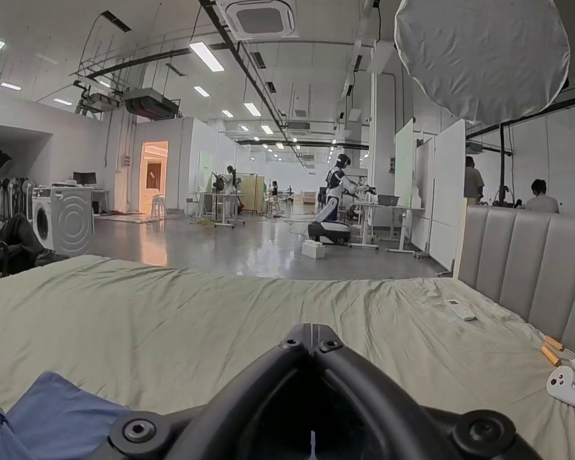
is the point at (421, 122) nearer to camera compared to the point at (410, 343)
No.

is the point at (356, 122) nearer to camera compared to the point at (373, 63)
No.

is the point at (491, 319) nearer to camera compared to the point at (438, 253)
Yes.

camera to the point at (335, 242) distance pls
About 4.06 meters from the camera.

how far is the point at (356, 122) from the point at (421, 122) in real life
Straight line: 2.00 meters.

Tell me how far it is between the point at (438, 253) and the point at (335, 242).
~1.68 meters

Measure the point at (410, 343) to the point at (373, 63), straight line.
4.94 meters or so.

